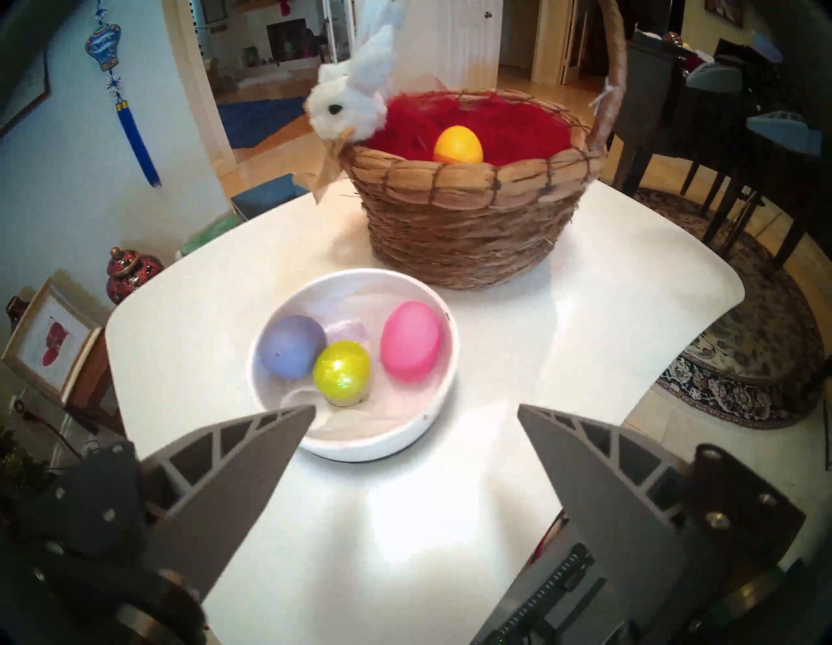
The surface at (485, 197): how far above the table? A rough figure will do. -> around 108 millimeters
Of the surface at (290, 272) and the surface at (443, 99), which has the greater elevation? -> the surface at (443, 99)
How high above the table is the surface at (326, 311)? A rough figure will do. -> around 32 millimeters
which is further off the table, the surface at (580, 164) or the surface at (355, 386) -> the surface at (580, 164)
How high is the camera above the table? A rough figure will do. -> around 216 millimeters
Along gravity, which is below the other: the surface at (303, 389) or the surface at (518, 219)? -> the surface at (303, 389)
